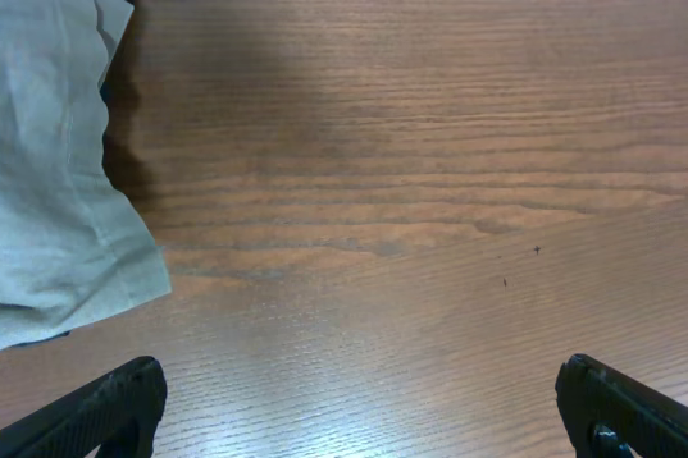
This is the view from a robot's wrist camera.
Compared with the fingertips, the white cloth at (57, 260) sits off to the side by 13 centimetres to the left.
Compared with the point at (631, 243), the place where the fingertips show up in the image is lower.
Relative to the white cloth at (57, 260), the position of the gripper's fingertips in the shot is lower.
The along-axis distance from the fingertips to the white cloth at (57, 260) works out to 8 centimetres.
